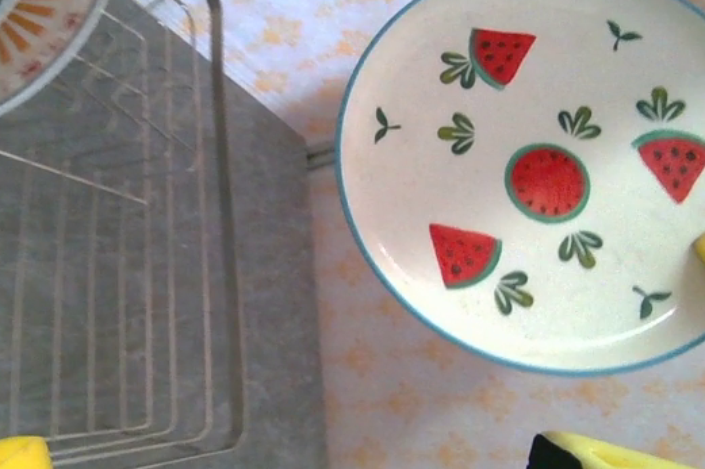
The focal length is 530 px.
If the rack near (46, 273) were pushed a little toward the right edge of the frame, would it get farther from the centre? no
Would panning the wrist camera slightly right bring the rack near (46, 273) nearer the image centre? no
